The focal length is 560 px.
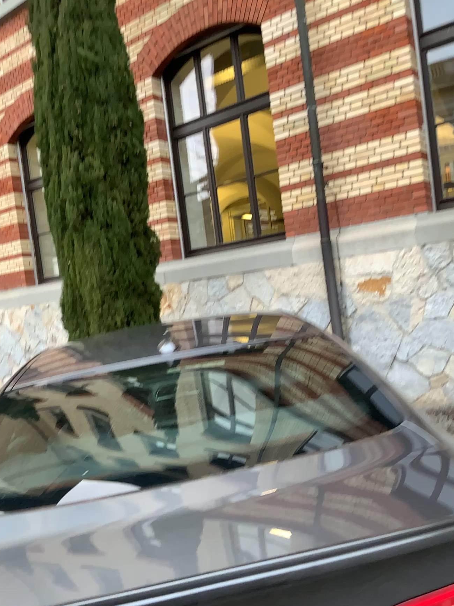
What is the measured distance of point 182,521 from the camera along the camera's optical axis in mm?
1077

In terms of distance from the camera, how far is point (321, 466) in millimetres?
1248

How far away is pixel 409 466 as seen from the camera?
4.04ft

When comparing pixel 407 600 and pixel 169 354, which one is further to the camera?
pixel 169 354

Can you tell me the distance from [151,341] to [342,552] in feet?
3.93

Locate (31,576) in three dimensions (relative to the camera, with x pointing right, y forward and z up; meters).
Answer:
(-0.34, 0.98, -0.48)

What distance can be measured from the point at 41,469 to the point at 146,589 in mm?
672

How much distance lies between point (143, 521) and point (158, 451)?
31cm

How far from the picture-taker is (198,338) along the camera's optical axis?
6.21 ft

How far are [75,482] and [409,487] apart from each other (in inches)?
29.8

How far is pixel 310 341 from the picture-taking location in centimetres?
186

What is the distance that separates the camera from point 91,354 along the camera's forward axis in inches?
78.1

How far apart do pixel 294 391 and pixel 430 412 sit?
297 centimetres

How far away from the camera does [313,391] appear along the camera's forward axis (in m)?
1.71

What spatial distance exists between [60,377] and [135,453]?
0.55 meters

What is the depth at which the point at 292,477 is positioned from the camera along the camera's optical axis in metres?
1.19

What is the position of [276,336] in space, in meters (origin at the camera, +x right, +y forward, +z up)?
(0.17, 1.87, -0.11)

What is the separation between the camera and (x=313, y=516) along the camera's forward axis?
1036 mm

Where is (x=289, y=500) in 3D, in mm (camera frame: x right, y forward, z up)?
(122, 1079, -386)
